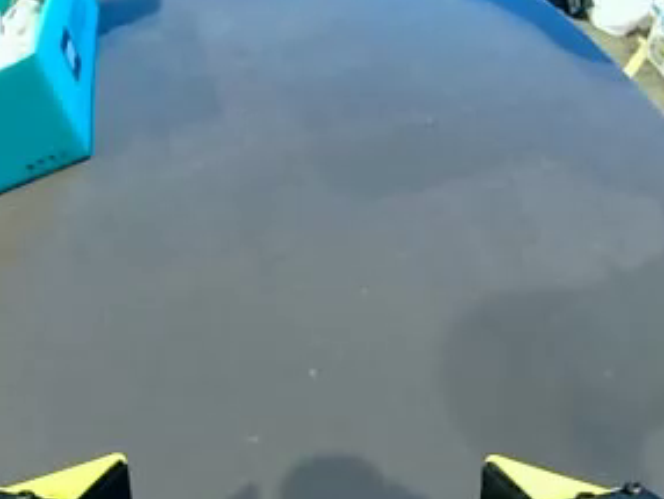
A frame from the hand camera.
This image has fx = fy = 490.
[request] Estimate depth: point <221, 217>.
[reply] 0.409 m
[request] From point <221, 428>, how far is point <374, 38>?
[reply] 0.464 m
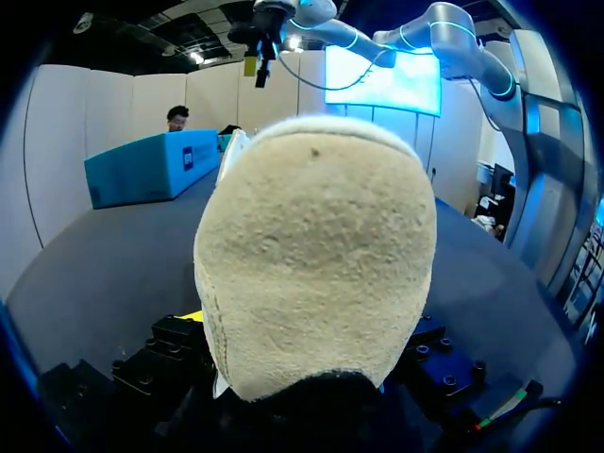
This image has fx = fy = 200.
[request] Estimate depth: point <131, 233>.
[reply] 0.227 m
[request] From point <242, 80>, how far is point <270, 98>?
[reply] 0.480 m
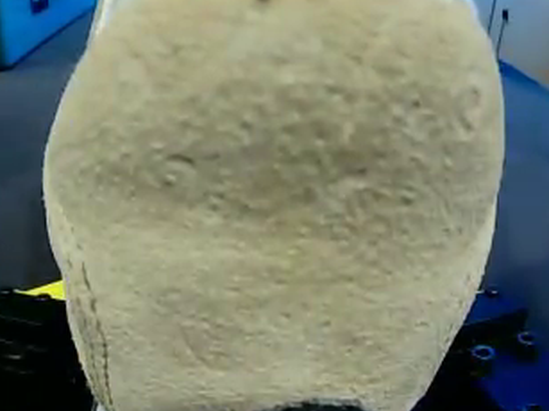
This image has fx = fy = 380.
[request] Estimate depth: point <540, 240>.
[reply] 0.171 m
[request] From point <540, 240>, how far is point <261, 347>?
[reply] 0.192 m
